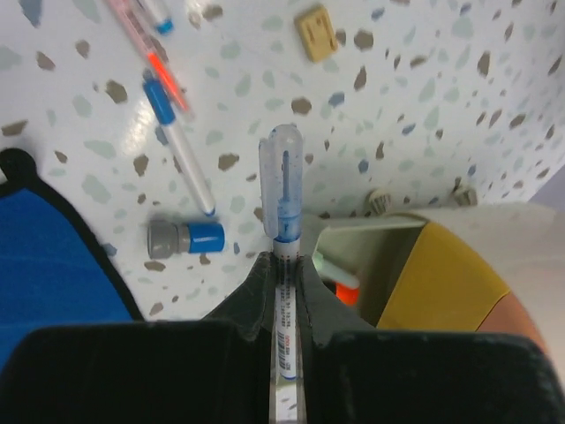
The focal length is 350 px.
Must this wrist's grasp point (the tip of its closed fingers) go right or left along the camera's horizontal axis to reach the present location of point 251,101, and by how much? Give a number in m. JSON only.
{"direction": "left", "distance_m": 0.029}

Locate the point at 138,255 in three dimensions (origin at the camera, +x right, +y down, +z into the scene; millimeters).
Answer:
(-141, 36, 322)

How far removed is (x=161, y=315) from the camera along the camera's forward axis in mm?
378

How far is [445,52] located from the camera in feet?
1.01

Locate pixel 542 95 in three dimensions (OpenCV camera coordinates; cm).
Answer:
(28.2, -13.5, 38.2)

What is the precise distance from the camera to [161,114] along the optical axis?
24.7 centimetres

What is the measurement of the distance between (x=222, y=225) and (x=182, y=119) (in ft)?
0.34

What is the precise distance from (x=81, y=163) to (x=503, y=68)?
1.288 feet

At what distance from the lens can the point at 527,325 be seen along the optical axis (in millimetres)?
215

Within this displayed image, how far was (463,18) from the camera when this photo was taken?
0.969 feet

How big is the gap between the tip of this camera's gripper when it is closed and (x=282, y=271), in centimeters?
1.9

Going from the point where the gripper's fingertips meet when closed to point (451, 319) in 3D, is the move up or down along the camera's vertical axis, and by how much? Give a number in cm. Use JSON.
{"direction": "down", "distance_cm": 6.1}

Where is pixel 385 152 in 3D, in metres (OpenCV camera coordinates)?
(0.097, -0.066, 0.352)

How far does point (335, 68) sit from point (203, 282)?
246 millimetres

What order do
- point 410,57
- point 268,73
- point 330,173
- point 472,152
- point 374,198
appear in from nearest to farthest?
point 268,73
point 410,57
point 330,173
point 374,198
point 472,152

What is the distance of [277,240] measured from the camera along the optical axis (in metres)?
0.13

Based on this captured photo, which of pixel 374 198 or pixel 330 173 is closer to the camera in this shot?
pixel 330 173

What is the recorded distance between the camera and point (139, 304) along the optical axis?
1.174ft

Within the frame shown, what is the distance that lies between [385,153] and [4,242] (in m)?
0.34

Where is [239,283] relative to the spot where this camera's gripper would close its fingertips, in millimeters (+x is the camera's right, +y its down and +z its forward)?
(-55, 56, 241)

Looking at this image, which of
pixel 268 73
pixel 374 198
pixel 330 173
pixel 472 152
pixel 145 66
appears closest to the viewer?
pixel 145 66

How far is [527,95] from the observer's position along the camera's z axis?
375mm

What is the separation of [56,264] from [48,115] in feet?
0.42

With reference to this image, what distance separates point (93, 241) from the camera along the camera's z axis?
0.29 metres

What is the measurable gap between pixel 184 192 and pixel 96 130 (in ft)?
0.27

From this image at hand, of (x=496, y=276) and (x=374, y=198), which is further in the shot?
(x=374, y=198)

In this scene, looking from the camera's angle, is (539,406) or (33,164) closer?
(539,406)
